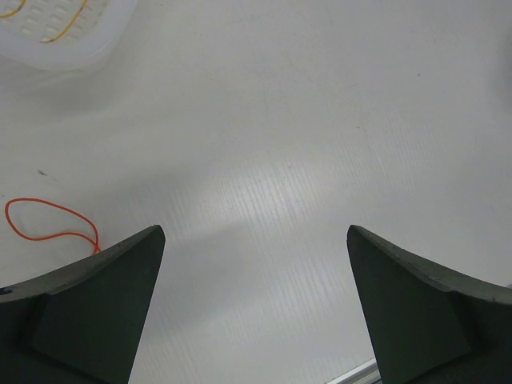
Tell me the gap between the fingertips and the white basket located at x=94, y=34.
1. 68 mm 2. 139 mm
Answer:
2
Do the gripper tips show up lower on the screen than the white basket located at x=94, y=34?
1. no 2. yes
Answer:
2
